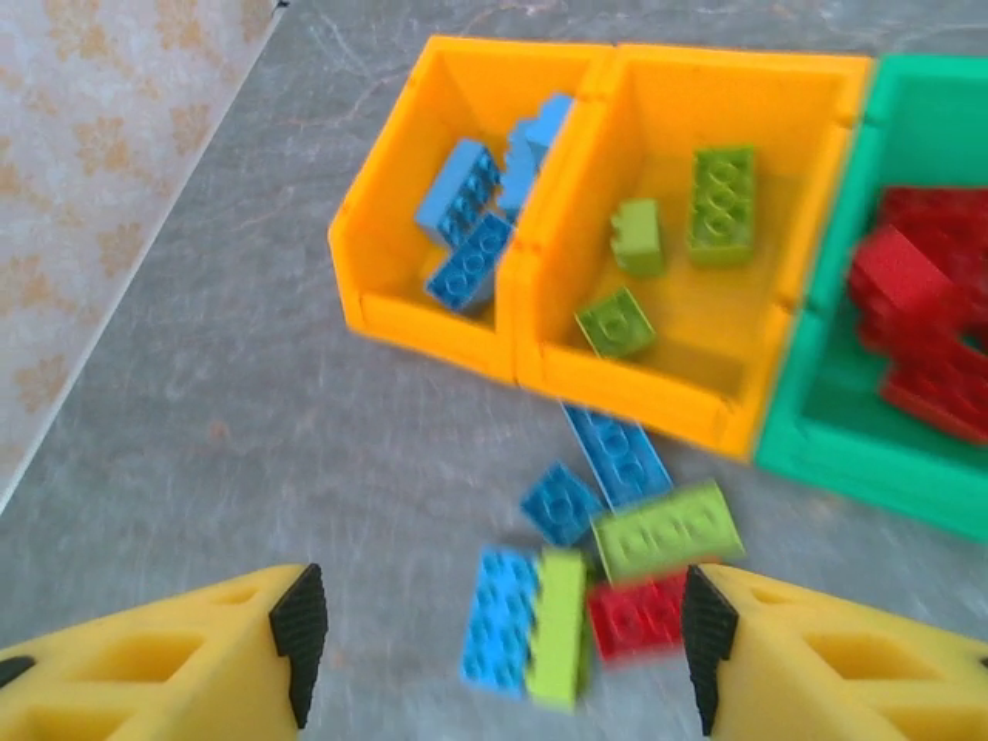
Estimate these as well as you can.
(1) Sliding the blue brick at pixel (504, 615) away from the lime brick at pixel (667, 530)? Push it left or right, as the camera sees it?
[a] right
[b] left
Solution: [b] left
(2) In image terms, which way, right or left, should the gripper shift to go from the lime brick at pixel (667, 530) over to the blue brick at pixel (504, 615)?
[a] right
[b] left
Solution: [b] left
